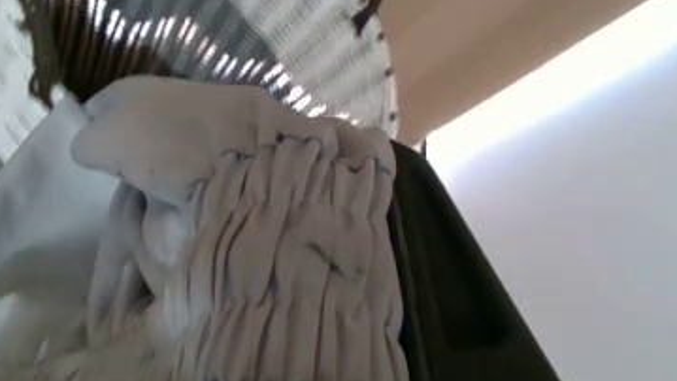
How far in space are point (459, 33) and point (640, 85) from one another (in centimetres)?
25.8

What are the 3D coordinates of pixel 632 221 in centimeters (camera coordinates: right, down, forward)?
(37.8, 4.0, 80.2)

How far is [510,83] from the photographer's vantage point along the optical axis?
98.7 centimetres

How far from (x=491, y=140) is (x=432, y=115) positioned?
109 millimetres

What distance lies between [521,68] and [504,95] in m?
0.07

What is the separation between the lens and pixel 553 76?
0.93 meters

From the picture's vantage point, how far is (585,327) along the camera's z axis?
2.664 ft

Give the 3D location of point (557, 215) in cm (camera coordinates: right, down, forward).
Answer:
(31.4, 3.7, 89.4)

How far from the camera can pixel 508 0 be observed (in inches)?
33.77

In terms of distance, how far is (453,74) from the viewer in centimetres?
98.8

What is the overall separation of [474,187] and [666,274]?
13.44 inches

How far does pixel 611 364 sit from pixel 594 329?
0.05m

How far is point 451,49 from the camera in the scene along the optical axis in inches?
37.18

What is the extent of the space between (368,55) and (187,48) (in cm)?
25.7

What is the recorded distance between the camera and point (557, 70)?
0.93m

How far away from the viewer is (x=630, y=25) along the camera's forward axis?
2.801ft

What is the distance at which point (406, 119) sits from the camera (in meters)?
1.08

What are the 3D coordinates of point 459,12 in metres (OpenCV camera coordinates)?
(0.173, -0.255, 0.887)
